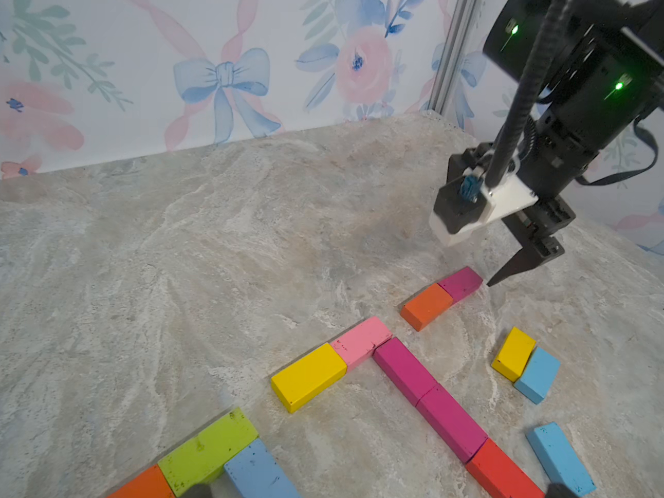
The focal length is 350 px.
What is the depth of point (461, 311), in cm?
41.1
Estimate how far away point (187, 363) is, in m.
0.30
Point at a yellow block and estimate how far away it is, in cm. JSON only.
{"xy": [316, 371], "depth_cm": 30.4}
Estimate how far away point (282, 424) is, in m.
0.28
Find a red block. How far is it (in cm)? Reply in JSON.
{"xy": [498, 474], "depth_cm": 28.1}
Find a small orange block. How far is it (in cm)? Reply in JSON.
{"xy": [433, 300], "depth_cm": 39.2}
